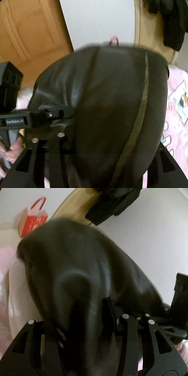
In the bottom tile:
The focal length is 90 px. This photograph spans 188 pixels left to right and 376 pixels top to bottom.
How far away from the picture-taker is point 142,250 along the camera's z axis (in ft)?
4.53

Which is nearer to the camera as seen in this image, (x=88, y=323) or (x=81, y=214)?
(x=88, y=323)

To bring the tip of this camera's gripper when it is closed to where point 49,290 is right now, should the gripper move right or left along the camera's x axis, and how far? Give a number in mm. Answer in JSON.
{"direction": "left", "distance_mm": 38}

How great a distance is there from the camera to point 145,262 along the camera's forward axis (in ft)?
4.68

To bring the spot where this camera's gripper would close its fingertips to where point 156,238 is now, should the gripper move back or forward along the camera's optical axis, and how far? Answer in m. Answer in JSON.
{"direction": "forward", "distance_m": 1.045}

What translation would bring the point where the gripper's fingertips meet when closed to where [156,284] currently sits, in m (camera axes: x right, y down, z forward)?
(1.220, 0.030, 1.300)

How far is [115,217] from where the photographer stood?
1359 millimetres

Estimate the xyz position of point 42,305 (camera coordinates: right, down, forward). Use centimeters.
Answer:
(-5.2, 2.4, 7.7)

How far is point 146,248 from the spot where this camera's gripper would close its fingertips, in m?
1.65

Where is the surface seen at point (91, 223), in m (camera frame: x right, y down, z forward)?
(-0.049, -1.096, 1.432)

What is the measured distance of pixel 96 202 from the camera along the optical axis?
3.179 feet

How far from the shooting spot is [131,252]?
149.4cm

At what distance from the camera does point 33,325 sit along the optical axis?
0.210ft

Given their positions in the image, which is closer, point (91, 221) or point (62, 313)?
point (62, 313)

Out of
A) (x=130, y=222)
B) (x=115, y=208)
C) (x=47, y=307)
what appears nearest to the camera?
(x=47, y=307)

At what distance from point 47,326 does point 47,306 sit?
0.068ft

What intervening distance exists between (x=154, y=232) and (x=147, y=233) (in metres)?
0.16

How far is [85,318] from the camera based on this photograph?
0.08 meters

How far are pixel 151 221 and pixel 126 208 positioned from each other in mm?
524

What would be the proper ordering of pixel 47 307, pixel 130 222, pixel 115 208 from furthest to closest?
1. pixel 130 222
2. pixel 115 208
3. pixel 47 307

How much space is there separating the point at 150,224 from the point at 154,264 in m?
0.76

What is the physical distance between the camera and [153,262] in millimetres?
1353

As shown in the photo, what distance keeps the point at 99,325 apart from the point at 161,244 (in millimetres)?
1773

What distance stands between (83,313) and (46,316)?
0.04m

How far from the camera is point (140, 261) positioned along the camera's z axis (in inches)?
57.83

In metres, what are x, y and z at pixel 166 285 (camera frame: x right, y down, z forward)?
(1.413, 0.070, 1.327)

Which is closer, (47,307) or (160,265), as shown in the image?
(47,307)
